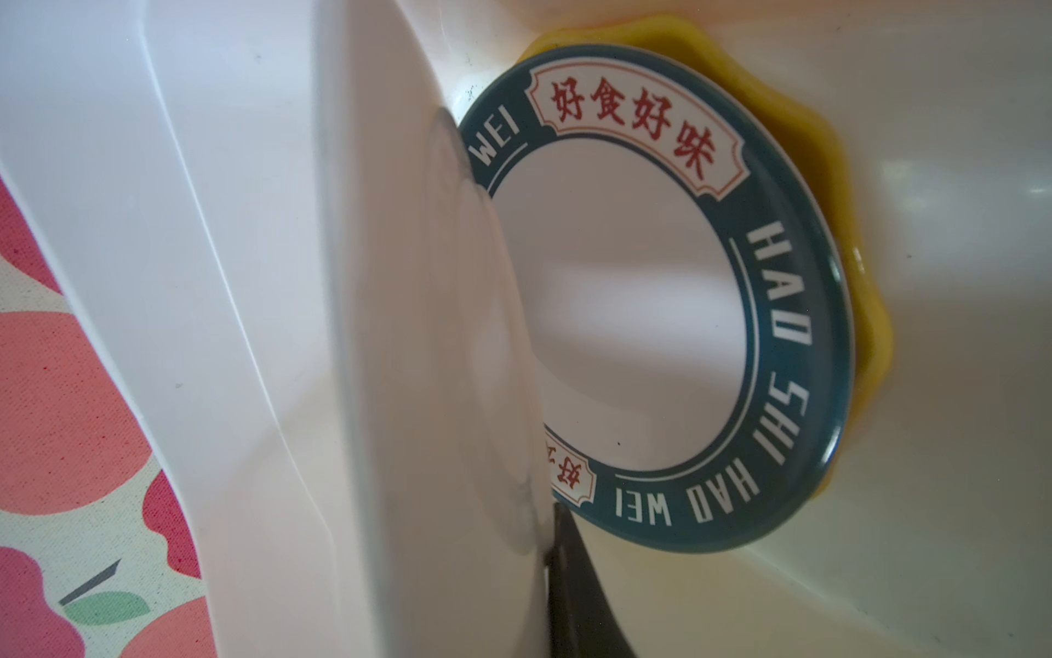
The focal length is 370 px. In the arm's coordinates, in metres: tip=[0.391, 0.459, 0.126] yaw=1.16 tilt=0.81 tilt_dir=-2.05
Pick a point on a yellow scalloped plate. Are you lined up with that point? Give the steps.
Yellow scalloped plate: at (864, 318)
Going straight down, the gripper lands at: (658, 403)
Offset right in the picture ≈ 0.045 m
Offset up in the picture ≈ 0.044 m
Picture right, in the arm's axes = (cos(yaw), sin(yaw)) = (cos(1.16), sin(1.16)) = (0.399, 0.917)
Picture up, in the arm's axes = (-sin(yaw), cos(yaw)) = (-0.917, 0.399)
Move = offset right × picture right + offset up × picture up = 0.045 × (0.399, 0.917) + 0.044 × (-0.917, 0.399) = (-0.022, 0.059) m
Goal = tip + move = (0.391, 0.459) + (-0.022, 0.059) = (0.369, 0.518) m
Distance to move = √((-0.022)² + 0.059²) = 0.063 m
Lined up (within 0.02 m)? 0.063 ≥ 0.02, so no
